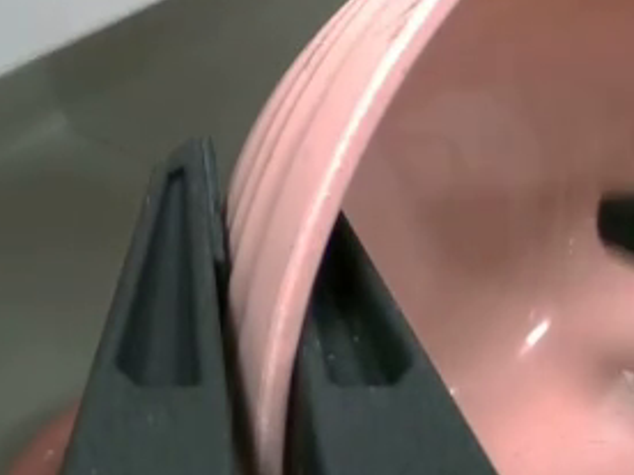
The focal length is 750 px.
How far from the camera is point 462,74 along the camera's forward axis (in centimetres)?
15.0

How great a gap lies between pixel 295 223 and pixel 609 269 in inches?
4.68

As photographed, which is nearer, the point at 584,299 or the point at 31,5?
the point at 31,5

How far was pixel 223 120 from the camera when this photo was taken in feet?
1.749

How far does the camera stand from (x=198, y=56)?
52.5 cm

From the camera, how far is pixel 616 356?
0.596ft

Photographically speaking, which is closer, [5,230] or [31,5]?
[31,5]

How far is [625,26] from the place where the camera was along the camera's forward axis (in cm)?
14.9

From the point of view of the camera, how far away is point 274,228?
0.086 metres

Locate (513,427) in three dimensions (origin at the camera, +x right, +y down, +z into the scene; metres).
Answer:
(0.042, 0.042, 0.177)

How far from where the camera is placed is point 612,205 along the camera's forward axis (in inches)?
6.54

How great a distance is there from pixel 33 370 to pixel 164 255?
0.435 metres

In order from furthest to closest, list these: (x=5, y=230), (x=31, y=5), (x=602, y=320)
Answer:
(x=5, y=230) → (x=602, y=320) → (x=31, y=5)

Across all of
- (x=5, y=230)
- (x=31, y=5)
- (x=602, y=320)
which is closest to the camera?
(x=31, y=5)

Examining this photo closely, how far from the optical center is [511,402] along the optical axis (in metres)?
0.179

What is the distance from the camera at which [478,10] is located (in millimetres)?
139

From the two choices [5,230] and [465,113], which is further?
[5,230]

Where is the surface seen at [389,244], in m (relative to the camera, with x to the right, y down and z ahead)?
(0.014, 0.001, 0.159)

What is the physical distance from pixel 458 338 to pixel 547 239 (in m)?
0.030

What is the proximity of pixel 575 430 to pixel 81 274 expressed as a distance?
450 millimetres

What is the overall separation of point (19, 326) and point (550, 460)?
431mm

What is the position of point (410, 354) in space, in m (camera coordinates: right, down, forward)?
(0.009, 0.012, 0.082)

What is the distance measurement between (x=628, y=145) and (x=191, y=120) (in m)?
0.428
